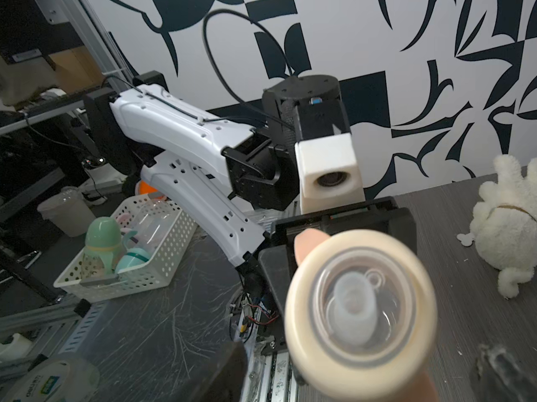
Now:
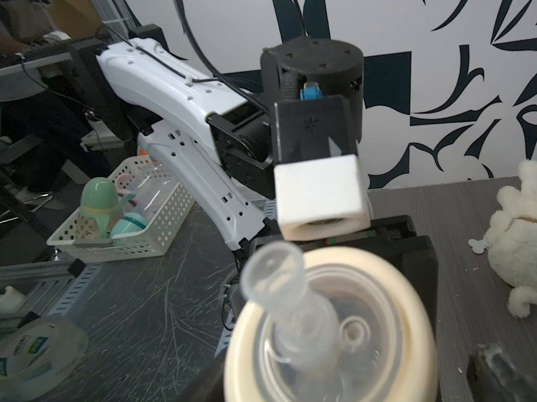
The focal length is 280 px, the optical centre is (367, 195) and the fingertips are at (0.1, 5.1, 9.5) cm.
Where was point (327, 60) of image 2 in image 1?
[312, 88]
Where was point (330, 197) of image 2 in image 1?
[336, 157]
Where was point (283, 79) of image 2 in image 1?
[283, 107]
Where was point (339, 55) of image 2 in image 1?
[320, 84]
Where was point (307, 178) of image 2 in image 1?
[319, 147]
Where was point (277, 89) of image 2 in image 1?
[278, 116]
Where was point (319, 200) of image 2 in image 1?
[329, 159]
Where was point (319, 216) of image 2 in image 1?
[330, 169]
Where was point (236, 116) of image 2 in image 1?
[244, 147]
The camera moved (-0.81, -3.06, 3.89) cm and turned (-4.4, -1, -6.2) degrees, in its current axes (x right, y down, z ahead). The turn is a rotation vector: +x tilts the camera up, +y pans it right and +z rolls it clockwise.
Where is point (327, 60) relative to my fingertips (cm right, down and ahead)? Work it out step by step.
Match in image 1: (312, 88)
Lens distortion: small, but non-square pixels can throw off triangulation
Estimated depth ≈ 17.2 cm
Right of the camera ≈ -2.4 cm
Down from the camera ≈ -7.8 cm
Offset = (right, down, depth) - fingertips = (-2.4, -7.8, 17.2) - (0.1, 5.1, 9.5) = (-2.5, -12.9, 7.7) cm
If I closed now, would that point be between the fingertips? no
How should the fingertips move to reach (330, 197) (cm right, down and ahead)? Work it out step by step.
Match in image 1: (336, 157)
Lens distortion: small
Without the rotation = (336, 157) rotated by (4.4, 1, 6.2) degrees = (346, 132)
Disparity in y = 132 - 197 = -65 px
Pixels from centre = 132 - 195 = -63 px
Depth = (focal length × move down - pixels from centre × move ahead) / disparity = (280 × (-3.06) - (-63) × 3.89) / (-65) = (-856.8 - (-245.07)) / (-65) = -611.73 / (-65) = 9.4 cm
Right of the camera = (x - centre x) × depth / focal length = (330 - 367) × 9.4 / 280 = -1.2 cm
Down from the camera = (y - centre y) × depth / focal length = (197 - 195) × 9.4 / 280 = 0.1 cm
Offset = (right, down, depth) - fingertips = (-1.2, 0.1, 9.4) - (0.1, 5.1, 9.5) = (-1.3, -5.0, -0.1) cm
If I closed now, would that point be between the fingertips? no
